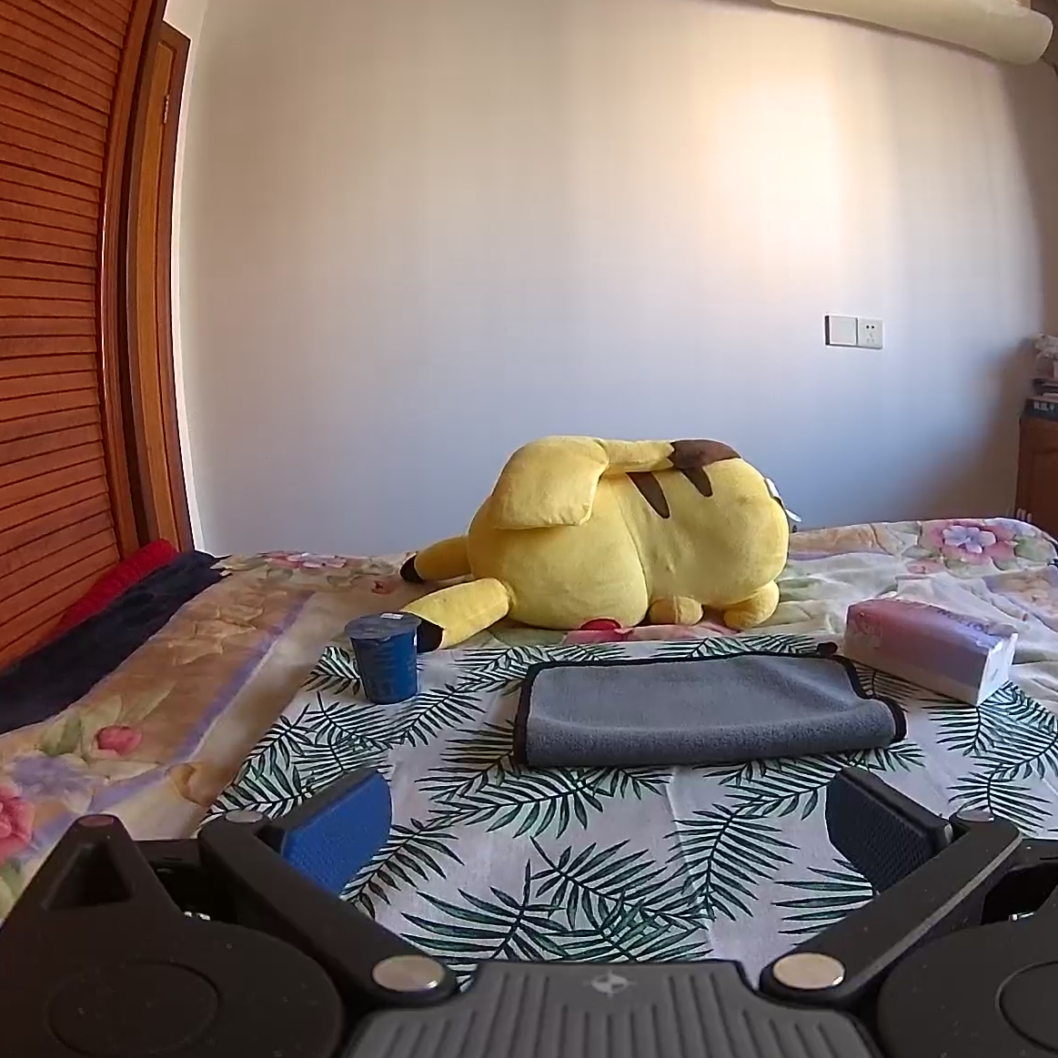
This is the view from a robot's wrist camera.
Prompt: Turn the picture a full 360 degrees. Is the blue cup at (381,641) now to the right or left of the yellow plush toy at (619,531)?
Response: Left

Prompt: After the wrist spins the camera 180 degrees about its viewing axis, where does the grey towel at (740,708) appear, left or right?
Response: Left

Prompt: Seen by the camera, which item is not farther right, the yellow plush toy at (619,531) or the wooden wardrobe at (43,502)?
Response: The wooden wardrobe

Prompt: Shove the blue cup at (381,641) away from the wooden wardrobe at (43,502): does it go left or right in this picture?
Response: Right

